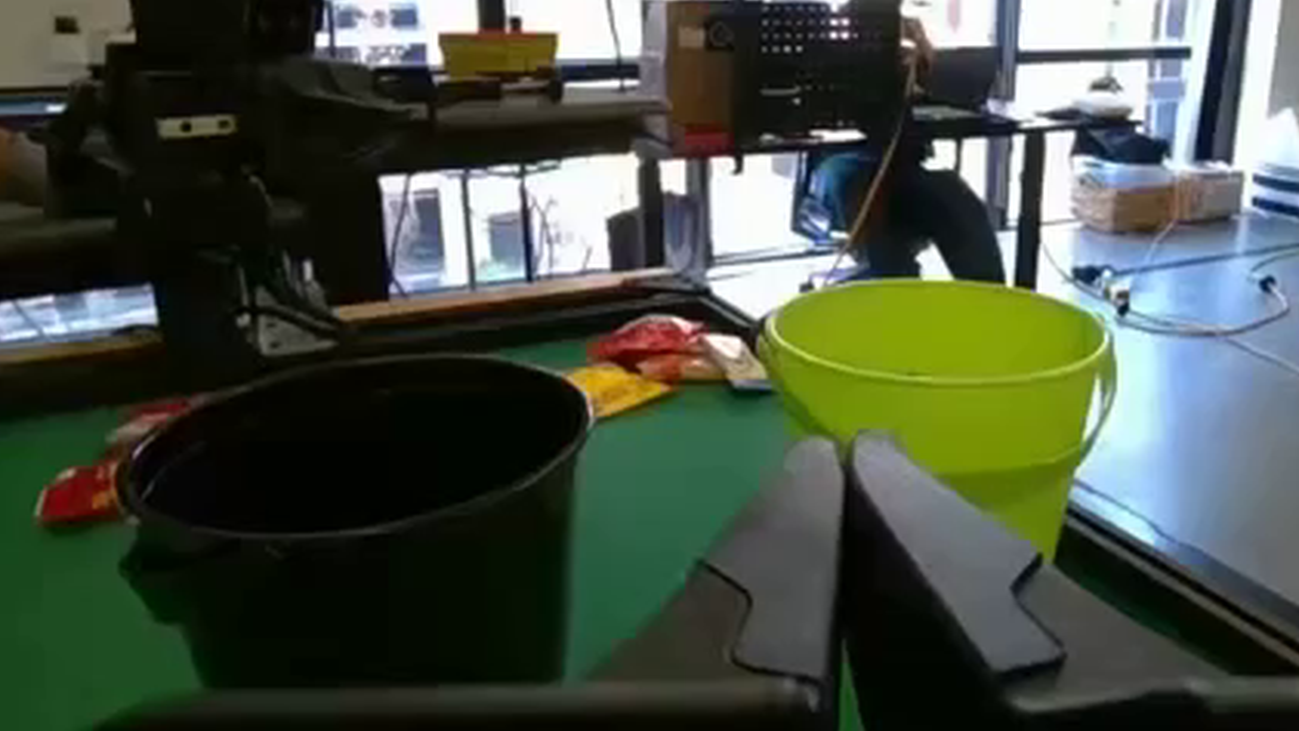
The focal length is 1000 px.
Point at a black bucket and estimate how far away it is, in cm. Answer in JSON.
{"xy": [347, 501], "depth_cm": 39.9}
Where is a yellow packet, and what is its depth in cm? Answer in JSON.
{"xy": [615, 387], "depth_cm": 65.9}
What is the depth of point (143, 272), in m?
0.653
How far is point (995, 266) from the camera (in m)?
2.934
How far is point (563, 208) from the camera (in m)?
3.118
